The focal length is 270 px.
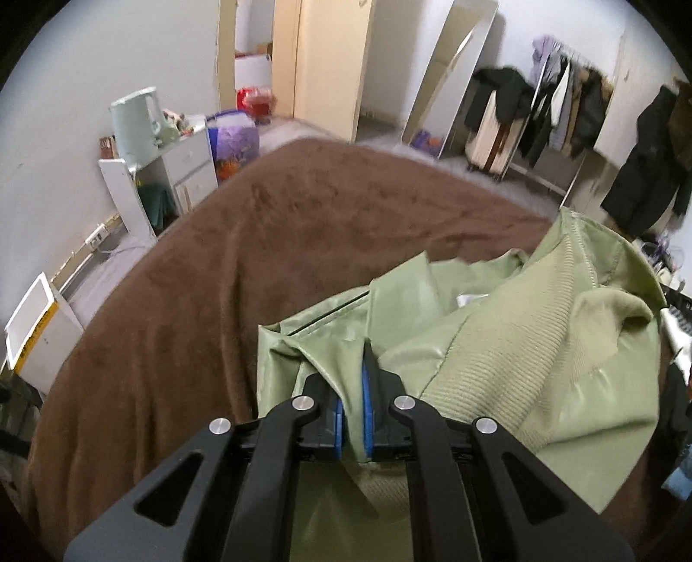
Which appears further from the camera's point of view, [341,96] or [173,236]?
[341,96]

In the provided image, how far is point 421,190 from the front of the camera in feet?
1.272

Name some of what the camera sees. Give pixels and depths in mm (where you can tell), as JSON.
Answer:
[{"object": "brown blanket", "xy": [268, 241], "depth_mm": 289}, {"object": "leaning mirror", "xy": [450, 73]}, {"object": "olive-green jacket", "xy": [519, 355]}, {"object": "pale kettle", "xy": [136, 116]}, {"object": "white label", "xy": [468, 298]}]

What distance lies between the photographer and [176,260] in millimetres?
253

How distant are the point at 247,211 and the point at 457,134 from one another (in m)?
1.912

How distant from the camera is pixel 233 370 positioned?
0.199 metres

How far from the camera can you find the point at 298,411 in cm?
7.6

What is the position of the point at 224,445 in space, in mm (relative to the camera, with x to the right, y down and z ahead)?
(-34, 44, 58)

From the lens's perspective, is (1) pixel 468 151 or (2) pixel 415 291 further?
(1) pixel 468 151

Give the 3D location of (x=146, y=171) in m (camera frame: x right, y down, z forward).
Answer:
(-0.756, -0.426, 0.714)

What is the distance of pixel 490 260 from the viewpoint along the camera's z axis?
318mm

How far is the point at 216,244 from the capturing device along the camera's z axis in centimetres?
27.5

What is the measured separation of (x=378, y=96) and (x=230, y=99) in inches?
46.22

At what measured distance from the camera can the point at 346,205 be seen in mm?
344

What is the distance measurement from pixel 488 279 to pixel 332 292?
18.5cm

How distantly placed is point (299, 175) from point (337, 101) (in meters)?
1.554

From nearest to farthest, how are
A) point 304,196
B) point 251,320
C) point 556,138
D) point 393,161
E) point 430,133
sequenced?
point 251,320 < point 304,196 < point 393,161 < point 556,138 < point 430,133

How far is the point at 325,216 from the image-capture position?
1.071 ft
